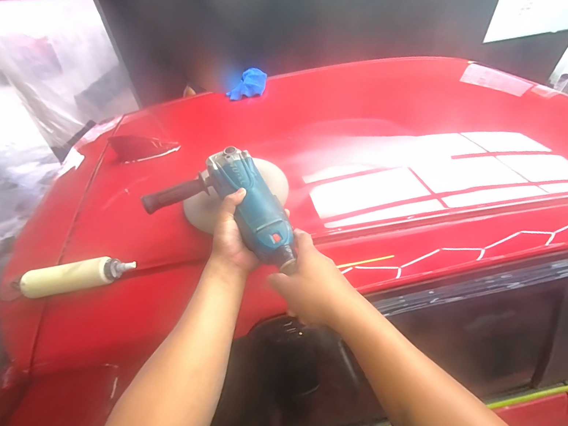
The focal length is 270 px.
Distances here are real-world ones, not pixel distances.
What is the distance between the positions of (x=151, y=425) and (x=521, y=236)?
40.04 inches

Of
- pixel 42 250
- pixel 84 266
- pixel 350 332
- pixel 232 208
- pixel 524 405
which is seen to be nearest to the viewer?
pixel 350 332

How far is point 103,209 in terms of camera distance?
66.3 cm

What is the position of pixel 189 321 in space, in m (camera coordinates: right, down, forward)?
(-0.123, 0.142, 0.357)

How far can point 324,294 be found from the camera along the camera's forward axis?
0.938 ft

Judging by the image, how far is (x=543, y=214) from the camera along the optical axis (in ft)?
3.222

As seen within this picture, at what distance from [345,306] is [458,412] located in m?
0.112

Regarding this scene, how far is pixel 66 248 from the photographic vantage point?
0.618m

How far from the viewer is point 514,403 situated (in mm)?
744

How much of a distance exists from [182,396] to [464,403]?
0.268 metres

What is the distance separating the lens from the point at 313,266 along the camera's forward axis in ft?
1.041

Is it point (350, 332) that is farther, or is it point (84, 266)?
point (84, 266)

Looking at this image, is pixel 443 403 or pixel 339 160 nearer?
pixel 443 403

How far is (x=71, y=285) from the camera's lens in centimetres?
50.9

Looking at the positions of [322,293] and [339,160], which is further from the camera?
[339,160]

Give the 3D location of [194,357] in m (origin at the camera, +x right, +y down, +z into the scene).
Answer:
(-0.107, 0.172, 0.325)

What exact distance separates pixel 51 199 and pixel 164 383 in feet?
2.086

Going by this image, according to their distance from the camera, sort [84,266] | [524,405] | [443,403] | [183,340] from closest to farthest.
1. [443,403]
2. [183,340]
3. [84,266]
4. [524,405]

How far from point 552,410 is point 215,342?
38.96 inches

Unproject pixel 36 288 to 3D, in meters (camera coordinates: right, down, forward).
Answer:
(-0.453, 0.138, 0.500)

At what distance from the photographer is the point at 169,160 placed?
0.765 metres

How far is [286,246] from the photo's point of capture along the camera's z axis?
387 millimetres

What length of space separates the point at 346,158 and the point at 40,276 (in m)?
0.757
